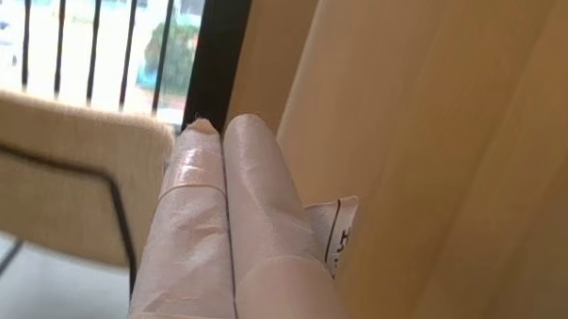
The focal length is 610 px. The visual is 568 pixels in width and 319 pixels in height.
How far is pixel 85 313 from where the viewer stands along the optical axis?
1747 millimetres

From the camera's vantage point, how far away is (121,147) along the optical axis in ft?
4.005

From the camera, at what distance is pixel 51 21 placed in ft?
6.756

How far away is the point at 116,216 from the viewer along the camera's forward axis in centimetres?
132.9

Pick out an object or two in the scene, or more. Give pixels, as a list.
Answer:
- curtains (509,122)

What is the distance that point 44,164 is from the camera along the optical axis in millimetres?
1252

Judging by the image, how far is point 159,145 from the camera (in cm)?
121.3

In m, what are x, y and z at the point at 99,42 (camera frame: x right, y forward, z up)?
(-0.657, 2.103, 0.417)

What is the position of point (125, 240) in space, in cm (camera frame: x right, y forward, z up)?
(-36.8, 137.2, -18.9)

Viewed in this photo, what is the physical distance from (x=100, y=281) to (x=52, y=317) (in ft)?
0.722

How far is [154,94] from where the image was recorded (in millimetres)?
2207

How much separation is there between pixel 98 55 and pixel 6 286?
87.6 centimetres

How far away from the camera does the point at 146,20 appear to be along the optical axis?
207.8cm
